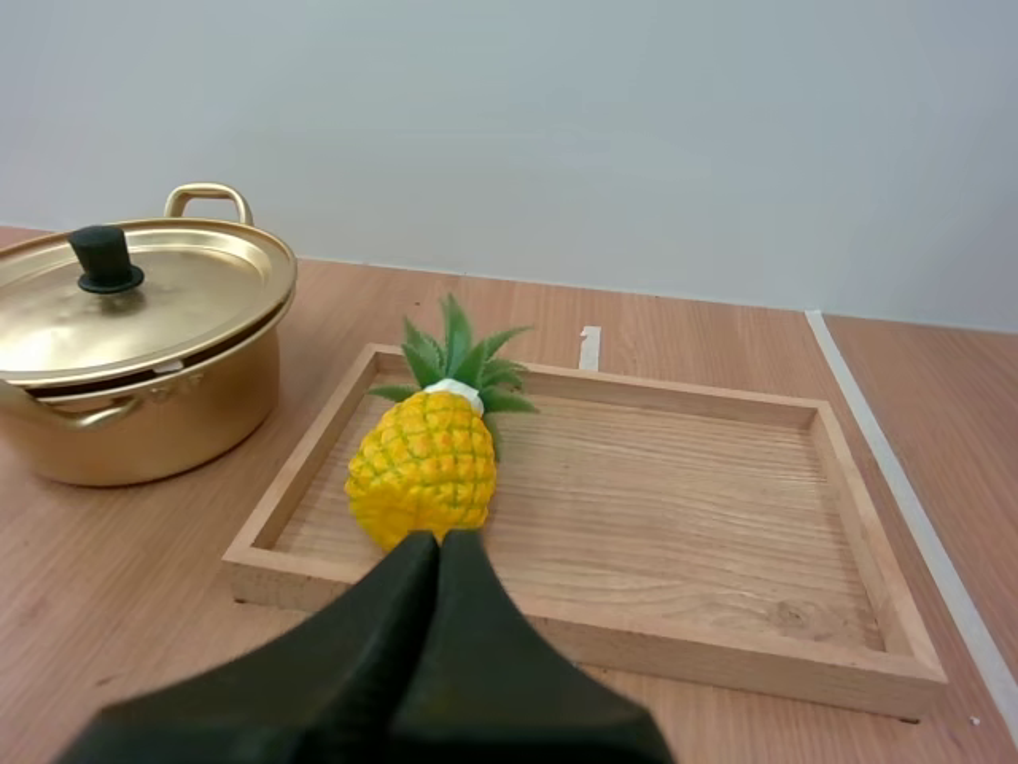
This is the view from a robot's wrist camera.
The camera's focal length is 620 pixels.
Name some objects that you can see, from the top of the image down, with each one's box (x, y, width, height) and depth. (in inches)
- gold pot: [0, 183, 296, 302]; 10.2 in
- yellow toy pineapple: [345, 296, 191, 255]; 8.8 in
- wooden tray: [224, 345, 722, 373]; 10.8 in

